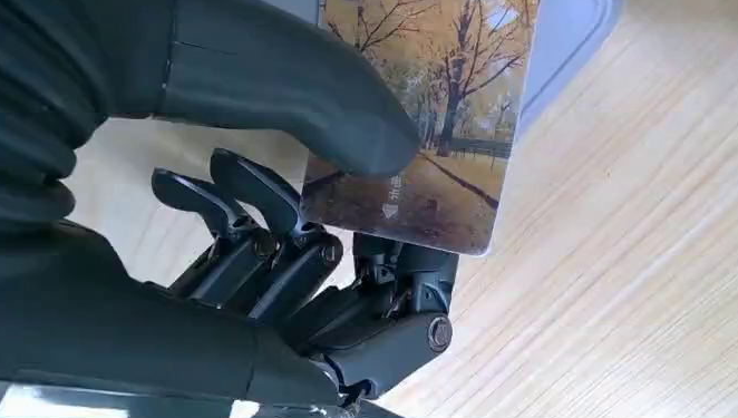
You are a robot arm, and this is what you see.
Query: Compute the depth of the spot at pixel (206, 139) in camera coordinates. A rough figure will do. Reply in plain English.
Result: The spot at pixel (206, 139) lies at roughly 17 centimetres from the camera.
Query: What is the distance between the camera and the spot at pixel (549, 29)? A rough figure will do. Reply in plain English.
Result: From where the picture was taken, the spot at pixel (549, 29) is about 15 centimetres away.
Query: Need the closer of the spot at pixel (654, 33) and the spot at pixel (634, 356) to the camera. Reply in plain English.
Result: Comparing how far the spot at pixel (654, 33) and the spot at pixel (634, 356) are from the camera, the nearer is the spot at pixel (654, 33).
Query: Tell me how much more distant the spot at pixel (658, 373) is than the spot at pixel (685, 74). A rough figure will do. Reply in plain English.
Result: Along the optical axis, the spot at pixel (658, 373) is offset behind the spot at pixel (685, 74) by 7 centimetres.
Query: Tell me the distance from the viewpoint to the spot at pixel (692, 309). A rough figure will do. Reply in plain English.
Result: The camera sees the spot at pixel (692, 309) at a depth of 21 centimetres.
